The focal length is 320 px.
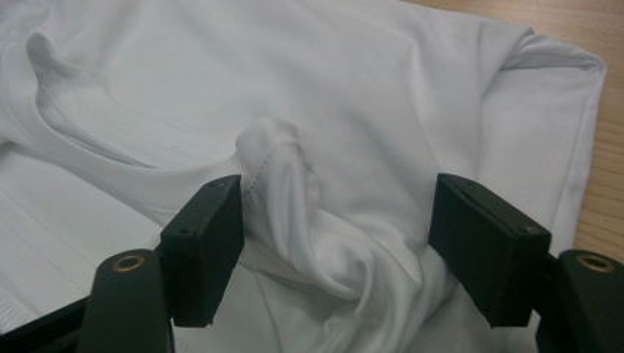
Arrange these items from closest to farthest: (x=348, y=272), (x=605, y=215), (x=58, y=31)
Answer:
(x=348, y=272) → (x=605, y=215) → (x=58, y=31)

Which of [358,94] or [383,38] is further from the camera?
[383,38]

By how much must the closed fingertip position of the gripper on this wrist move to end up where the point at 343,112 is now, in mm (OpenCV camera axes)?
(3, -31, 9)

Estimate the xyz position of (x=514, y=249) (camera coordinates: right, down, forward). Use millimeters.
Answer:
(41, 15, 64)

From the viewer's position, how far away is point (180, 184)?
0.11 metres

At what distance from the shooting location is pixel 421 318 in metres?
0.08

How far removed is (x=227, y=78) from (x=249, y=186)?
8.4cm

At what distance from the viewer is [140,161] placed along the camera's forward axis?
123 mm

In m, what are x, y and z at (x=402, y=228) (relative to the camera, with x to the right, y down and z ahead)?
(0.027, 0.016, 0.096)

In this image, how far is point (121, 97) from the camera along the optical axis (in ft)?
0.55

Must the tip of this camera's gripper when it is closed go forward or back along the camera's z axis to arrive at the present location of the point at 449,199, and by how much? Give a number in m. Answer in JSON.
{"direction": "back", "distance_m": 0.027}

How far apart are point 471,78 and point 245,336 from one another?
0.384 ft

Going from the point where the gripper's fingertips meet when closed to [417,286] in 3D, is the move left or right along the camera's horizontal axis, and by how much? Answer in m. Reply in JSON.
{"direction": "right", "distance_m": 0.019}

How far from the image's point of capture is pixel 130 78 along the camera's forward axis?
173 millimetres

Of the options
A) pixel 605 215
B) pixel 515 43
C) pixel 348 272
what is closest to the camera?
pixel 348 272

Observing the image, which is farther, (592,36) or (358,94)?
(592,36)

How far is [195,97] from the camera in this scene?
0.519 ft

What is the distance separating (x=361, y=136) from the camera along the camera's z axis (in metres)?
0.11

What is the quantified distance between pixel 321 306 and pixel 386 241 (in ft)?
0.09

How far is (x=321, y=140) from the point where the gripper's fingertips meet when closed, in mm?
20

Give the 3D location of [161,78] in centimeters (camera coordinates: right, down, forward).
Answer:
(-8.0, -5.2, 17.0)

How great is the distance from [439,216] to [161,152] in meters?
0.10

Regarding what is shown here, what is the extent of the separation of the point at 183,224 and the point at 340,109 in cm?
7.5

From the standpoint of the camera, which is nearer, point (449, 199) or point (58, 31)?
point (449, 199)

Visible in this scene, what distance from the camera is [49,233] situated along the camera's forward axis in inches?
4.45

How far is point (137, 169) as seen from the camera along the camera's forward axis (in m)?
0.12
